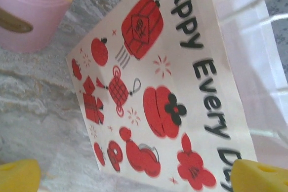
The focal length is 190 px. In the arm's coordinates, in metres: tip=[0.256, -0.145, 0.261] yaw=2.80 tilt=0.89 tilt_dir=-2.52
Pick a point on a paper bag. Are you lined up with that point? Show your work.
Paper bag: at (159, 92)
Spot straight below the gripper: (39, 153)
Error right in the picture ≈ 0.069 m
Error up in the picture ≈ 0.062 m
Picture right, in the arm's axes = (cos(yaw), sin(yaw)) = (cos(2.80), sin(2.80)) = (-0.942, 0.335)
Picture up, in the arm's axes = (-sin(yaw), cos(yaw)) = (-0.335, -0.942)
Move = error right × picture right + error up × picture up = 0.069 × (-0.942, 0.335) + 0.062 × (-0.335, -0.942) = (-0.086, -0.035) m
Goal = tip + move = (0.256, -0.145) + (-0.086, -0.035) = (0.170, -0.180) m
Length of the move = √((-0.086)² + (-0.035)²) = 0.093 m
Lined up (within 0.02 m)? 0.093 ≥ 0.02, so no
